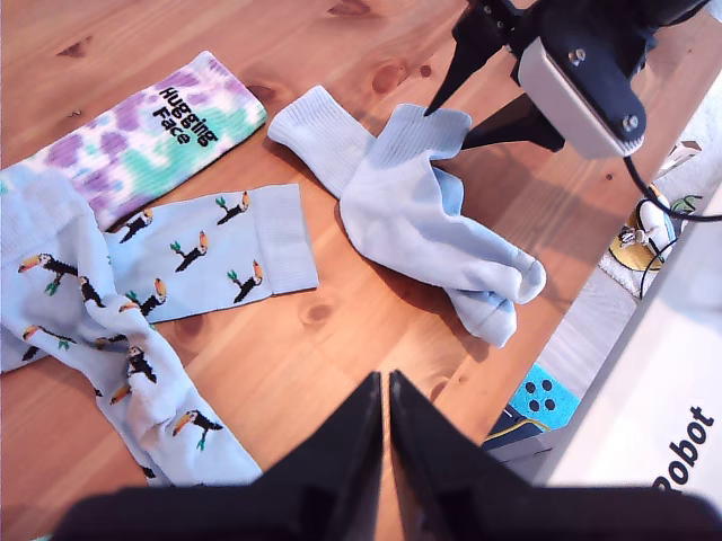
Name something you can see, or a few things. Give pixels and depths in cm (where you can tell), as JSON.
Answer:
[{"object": "tie-dye sock", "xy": [170, 135]}, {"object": "toucan-print socks", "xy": [214, 258], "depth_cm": 33.6}, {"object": "light-blue ribbed socks", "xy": [436, 232], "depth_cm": 35.9}]

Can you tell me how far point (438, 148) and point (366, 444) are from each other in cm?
32.3

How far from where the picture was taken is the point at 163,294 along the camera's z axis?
319 millimetres

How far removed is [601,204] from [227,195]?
314mm

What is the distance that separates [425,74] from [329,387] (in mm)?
285

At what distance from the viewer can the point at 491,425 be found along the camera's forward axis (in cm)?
35.0

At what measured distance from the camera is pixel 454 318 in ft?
1.218

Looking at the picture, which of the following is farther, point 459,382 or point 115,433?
point 459,382

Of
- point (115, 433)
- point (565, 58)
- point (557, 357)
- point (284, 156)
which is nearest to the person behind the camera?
point (565, 58)

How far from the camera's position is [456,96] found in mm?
448

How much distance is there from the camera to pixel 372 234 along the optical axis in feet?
1.176

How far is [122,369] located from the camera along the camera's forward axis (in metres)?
0.290

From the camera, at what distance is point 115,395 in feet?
0.951

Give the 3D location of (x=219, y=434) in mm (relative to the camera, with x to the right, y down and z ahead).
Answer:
(-87, 92, 298)

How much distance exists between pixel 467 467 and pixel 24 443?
290 mm

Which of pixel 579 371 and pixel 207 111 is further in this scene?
pixel 579 371

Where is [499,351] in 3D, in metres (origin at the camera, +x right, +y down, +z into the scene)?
(0.095, 0.054, 0.371)

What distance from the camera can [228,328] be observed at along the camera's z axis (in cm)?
32.9
